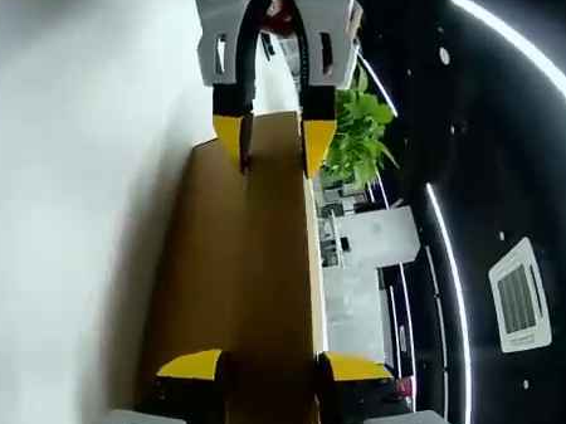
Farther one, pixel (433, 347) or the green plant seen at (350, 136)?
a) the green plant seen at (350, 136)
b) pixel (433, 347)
b) pixel (433, 347)

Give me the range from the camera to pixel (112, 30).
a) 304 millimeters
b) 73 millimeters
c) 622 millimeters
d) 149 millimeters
d) 149 millimeters

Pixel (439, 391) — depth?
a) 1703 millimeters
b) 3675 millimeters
b) 3675 millimeters

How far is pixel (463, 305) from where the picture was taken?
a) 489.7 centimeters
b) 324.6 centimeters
b) 324.6 centimeters

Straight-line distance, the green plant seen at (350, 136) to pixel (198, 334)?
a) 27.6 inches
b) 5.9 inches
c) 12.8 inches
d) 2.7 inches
a) 27.6 inches

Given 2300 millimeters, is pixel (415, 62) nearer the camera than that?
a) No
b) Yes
a) No

